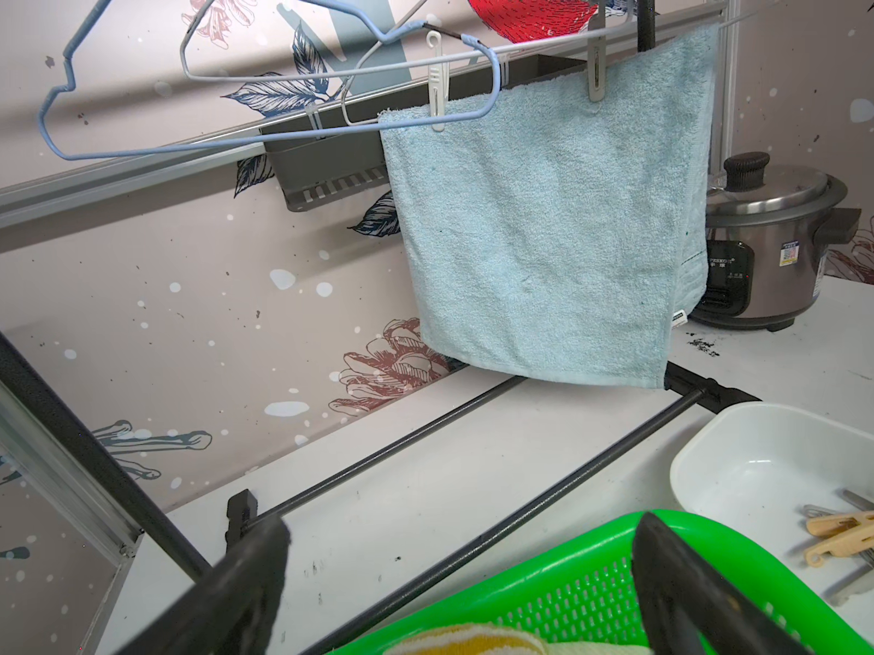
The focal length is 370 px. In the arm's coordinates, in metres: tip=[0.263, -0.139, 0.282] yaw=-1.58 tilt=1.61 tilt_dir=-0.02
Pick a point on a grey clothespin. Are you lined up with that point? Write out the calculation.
Grey clothespin: at (596, 72)
Where the gripper would land if it went straight down: below the image
Offset right in the image ≈ 0.148 m
Offset up in the image ≈ 0.303 m
Image right, in the arm's axes = (cos(yaw), sin(yaw)) = (cos(-1.58), sin(-1.58)) = (-0.009, -1.000)
Image up, in the arm's axes = (-sin(yaw), cos(yaw)) = (1.000, -0.009)
Move = offset right × image right + offset up × image up = 0.148 × (-0.009, -1.000) + 0.303 × (1.000, -0.009) = (0.302, -0.151) m
New position = tip + move = (0.263, -0.139) + (0.302, -0.151) = (0.565, -0.290) m
Distance to move = √(0.302² + (-0.151)²) = 0.338 m
Lined up (within 0.02 m)? 0.338 ≥ 0.02, so no
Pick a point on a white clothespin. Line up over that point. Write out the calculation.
White clothespin: at (436, 84)
Where the gripper would land if it went straight down: below the image
Offset right in the image ≈ 0.013 m
Offset up in the image ≈ 0.328 m
Image right, in the arm's axes = (cos(yaw), sin(yaw)) = (cos(-1.58), sin(-1.58)) = (-0.009, -1.000)
Image up, in the arm's axes = (-sin(yaw), cos(yaw)) = (1.000, -0.009)
Move = offset right × image right + offset up × image up = 0.013 × (-0.009, -1.000) + 0.328 × (1.000, -0.009) = (0.328, -0.016) m
New position = tip + move = (0.263, -0.139) + (0.328, -0.016) = (0.591, -0.155) m
Distance to move = √(0.328² + (-0.016)²) = 0.328 m
Lined up before the move (within 0.02 m)? 0.328 ≥ 0.02, so no
